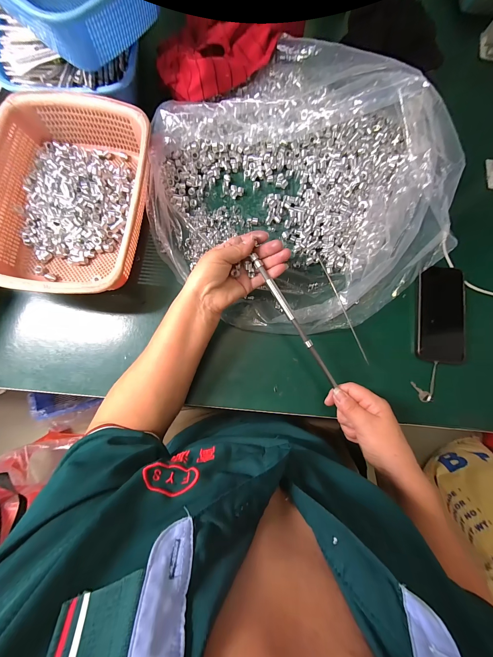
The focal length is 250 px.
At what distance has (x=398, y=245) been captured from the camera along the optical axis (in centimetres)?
40.1

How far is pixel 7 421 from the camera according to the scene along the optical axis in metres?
1.084

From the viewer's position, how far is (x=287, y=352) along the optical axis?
39.7cm

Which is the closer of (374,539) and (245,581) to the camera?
(245,581)

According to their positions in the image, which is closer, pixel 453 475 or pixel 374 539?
pixel 374 539

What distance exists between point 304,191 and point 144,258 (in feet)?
0.970

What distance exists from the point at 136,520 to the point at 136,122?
483mm

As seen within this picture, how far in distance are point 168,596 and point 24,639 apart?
6.4 centimetres

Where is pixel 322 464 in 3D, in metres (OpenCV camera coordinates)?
(0.078, 0.139, 0.252)

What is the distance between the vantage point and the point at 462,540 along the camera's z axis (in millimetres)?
769

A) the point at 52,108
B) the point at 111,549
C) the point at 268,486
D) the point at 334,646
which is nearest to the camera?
the point at 334,646

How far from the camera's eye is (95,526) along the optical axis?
0.160m

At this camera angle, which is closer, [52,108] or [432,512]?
[432,512]

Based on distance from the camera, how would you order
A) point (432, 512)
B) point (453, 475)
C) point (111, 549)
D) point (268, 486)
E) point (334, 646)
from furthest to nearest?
1. point (453, 475)
2. point (432, 512)
3. point (268, 486)
4. point (111, 549)
5. point (334, 646)

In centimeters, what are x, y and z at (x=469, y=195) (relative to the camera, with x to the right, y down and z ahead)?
(46.7, -27.8, 51.6)

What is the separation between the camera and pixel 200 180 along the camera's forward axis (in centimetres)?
42.5

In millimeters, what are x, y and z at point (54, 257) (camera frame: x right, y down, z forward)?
(-303, -112, 390)

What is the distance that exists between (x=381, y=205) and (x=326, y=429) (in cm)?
42.0

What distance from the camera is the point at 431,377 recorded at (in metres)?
0.400

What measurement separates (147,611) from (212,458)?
0.119 metres

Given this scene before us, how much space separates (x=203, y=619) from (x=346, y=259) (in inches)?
17.00

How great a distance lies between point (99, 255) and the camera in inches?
15.62

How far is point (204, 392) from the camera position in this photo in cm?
37.8
